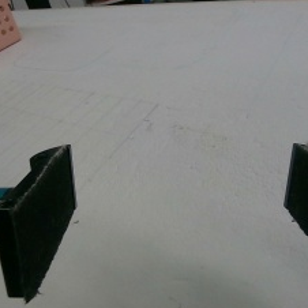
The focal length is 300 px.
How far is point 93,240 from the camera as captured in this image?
16.7cm

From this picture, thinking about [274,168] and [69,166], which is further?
[274,168]

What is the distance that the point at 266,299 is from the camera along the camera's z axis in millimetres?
129

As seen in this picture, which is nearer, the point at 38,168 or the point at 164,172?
the point at 38,168

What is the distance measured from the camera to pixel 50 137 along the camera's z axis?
253 mm

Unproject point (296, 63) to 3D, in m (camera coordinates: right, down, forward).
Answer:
(0.127, -0.081, 0.264)

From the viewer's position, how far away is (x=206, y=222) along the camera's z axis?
162 millimetres

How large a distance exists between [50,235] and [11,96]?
0.298 m

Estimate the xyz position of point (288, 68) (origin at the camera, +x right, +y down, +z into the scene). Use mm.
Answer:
(118, -75, 261)

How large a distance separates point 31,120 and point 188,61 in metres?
0.167

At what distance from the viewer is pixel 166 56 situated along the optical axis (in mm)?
329

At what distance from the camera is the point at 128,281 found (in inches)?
5.72

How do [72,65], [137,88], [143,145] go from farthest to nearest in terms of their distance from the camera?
[72,65], [137,88], [143,145]

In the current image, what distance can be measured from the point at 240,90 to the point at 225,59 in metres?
0.062

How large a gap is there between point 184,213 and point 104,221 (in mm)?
48

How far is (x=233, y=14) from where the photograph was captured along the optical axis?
385mm

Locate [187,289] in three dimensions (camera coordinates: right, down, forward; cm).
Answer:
(1.5, 6.3, 13.7)

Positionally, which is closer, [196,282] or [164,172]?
[196,282]

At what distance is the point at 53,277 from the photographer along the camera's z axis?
0.154 metres

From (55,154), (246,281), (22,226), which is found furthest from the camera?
(246,281)

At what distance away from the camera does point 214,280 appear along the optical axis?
138 millimetres

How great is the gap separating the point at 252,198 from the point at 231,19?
0.940 feet

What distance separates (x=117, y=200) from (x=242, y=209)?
0.074m
